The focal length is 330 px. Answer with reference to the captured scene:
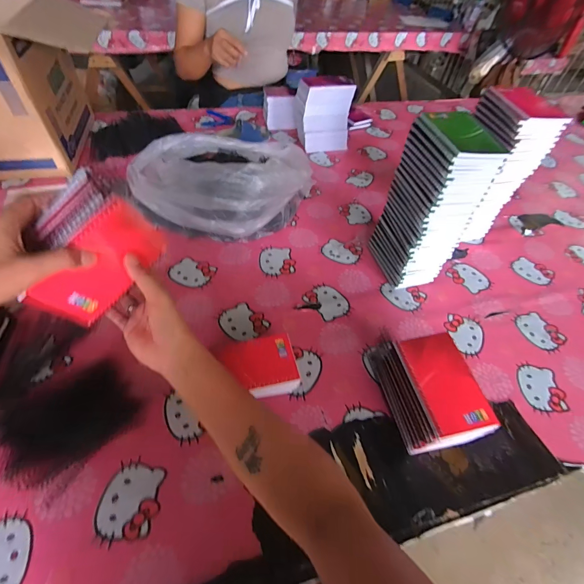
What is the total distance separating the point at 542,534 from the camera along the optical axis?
1203 millimetres

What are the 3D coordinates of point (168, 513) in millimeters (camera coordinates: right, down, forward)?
(-153, 275, 408)

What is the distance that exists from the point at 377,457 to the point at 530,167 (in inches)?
23.70

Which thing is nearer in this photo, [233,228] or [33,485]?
[33,485]

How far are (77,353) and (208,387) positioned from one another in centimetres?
31.0

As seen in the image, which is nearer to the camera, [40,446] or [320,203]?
[40,446]

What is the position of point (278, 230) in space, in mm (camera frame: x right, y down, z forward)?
(-31, -137, 738)

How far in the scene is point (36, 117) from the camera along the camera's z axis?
2.326 feet

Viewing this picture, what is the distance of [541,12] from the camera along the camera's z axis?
1512mm

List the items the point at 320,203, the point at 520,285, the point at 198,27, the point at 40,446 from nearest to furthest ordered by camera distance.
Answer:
the point at 40,446
the point at 520,285
the point at 320,203
the point at 198,27

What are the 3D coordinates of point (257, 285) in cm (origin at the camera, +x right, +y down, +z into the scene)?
(-6.8, -1.2, 64.5)

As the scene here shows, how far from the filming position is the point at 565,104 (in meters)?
1.511

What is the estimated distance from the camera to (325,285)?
2.157 ft

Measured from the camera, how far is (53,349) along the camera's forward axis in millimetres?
525

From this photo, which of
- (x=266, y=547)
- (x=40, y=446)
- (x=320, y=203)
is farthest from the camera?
(x=320, y=203)

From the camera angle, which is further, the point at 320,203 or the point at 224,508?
the point at 320,203

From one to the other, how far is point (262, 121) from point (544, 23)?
1529mm

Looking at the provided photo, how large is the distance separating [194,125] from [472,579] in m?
1.771

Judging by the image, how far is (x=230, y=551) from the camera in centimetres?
39.2

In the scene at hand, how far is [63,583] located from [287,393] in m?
0.329

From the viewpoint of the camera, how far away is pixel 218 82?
113.9cm

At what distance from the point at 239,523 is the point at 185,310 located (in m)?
0.334

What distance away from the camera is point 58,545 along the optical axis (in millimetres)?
380
